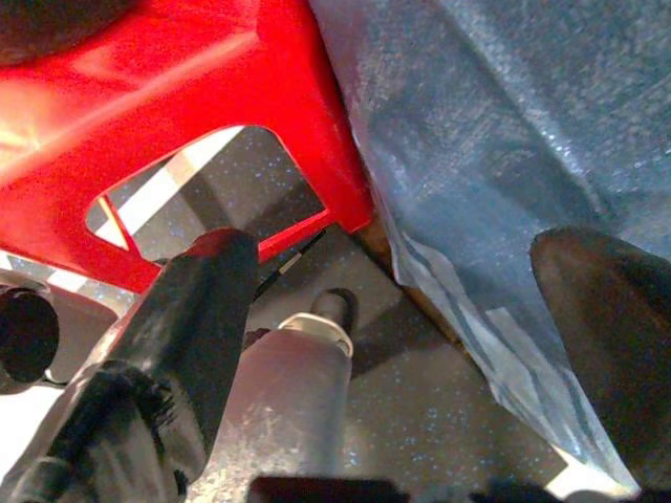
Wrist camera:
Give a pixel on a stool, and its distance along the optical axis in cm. (158,116), 25.4 cm
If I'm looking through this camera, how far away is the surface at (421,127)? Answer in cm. 19.9 cm
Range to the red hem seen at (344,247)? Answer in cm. I can't find the red hem in this picture.
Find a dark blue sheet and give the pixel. (493,137)
